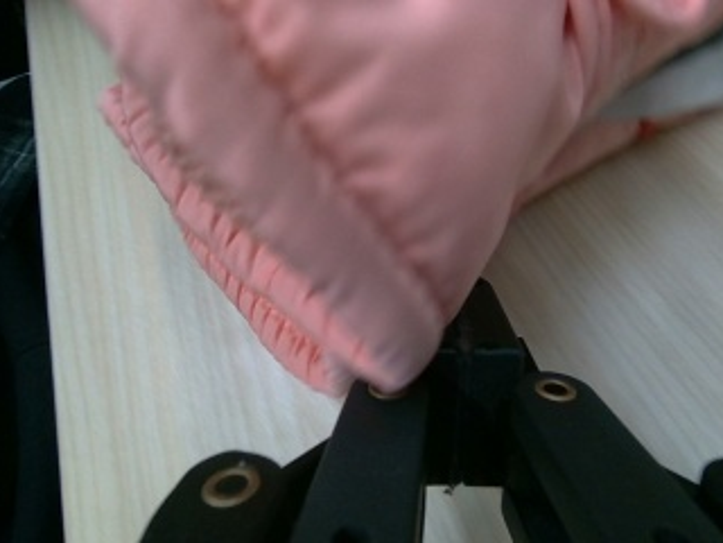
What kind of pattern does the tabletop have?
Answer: It has a pale wood-grain pattern with fine streaks.
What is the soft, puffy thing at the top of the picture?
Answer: It looks like a pink padded piece of fabric, possibly part of a puffy jacket.
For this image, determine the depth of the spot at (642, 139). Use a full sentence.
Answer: Seen from the camera, the spot at (642, 139) lies at a depth of 127 mm.
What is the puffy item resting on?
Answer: A light wooden-looking surface.
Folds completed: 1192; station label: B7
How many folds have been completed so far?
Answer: 1192 folds
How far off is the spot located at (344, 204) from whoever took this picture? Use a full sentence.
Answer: In this image, the depth of the spot located at (344, 204) is roughly 72 mm.
